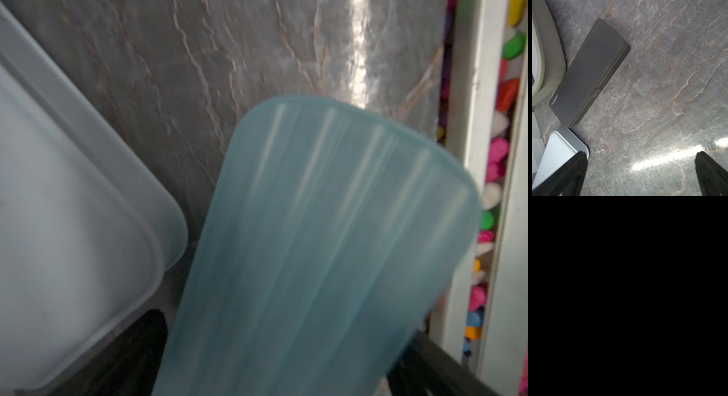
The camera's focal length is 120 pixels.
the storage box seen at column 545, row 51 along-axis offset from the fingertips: 15.2 centimetres
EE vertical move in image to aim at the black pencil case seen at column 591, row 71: Up
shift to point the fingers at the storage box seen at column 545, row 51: 17.0 centimetres to the left; 5.8 centimetres up
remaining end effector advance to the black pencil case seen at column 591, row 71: 13.1 centimetres
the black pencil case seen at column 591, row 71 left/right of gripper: Left
